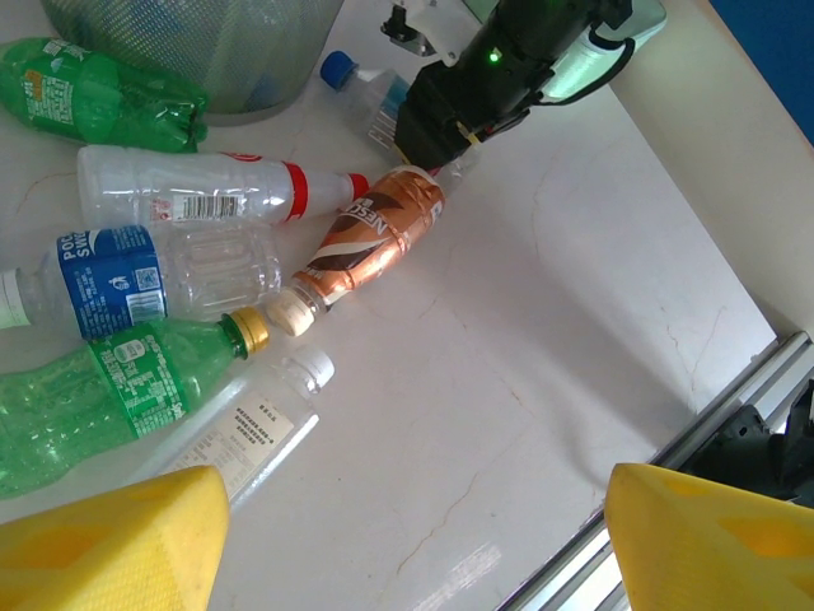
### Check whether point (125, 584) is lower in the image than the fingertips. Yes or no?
Yes.

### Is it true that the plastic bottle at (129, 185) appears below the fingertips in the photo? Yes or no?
No.

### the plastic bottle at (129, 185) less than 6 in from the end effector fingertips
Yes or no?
no

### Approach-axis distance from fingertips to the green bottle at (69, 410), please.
Roughly 5.0 in.

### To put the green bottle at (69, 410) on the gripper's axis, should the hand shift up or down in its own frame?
It's down in the gripper's frame.

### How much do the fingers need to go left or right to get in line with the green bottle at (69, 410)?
Just about 6.7 in left.

